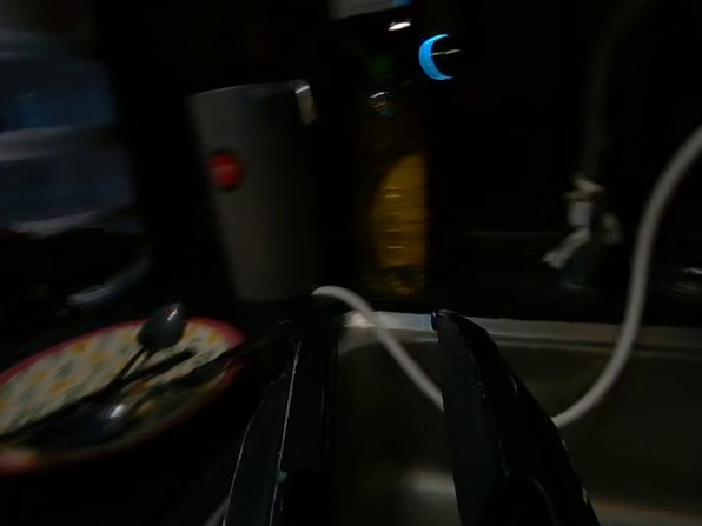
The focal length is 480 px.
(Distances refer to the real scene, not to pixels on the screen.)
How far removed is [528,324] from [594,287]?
0.267 ft

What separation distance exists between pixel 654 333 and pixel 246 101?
45.4 centimetres

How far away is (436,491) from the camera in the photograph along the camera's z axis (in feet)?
1.726

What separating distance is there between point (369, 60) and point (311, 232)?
0.635ft

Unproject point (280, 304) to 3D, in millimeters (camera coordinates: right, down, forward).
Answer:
(-80, 46, 542)

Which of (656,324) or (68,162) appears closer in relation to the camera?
(656,324)

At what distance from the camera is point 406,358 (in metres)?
0.494

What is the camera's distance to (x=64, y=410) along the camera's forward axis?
357mm

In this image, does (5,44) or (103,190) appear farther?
(103,190)

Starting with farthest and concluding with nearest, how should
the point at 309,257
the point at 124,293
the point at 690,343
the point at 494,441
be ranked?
the point at 124,293 → the point at 309,257 → the point at 690,343 → the point at 494,441

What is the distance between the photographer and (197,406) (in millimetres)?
341

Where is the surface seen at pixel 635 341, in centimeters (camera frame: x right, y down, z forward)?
(26.8, 7.4, 44.9)

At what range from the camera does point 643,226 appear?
41.8 centimetres

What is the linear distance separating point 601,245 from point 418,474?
12.24 inches

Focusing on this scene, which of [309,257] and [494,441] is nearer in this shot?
[494,441]

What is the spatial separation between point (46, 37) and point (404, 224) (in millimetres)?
444

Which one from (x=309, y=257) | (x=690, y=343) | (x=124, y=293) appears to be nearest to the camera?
(x=690, y=343)

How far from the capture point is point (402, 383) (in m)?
0.503

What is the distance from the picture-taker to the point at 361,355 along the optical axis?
0.497m

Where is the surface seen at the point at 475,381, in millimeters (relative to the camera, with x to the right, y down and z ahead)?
(21, 20, 82)

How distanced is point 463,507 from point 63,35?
0.642m

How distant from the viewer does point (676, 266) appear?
49.1cm

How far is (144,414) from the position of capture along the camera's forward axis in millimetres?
347
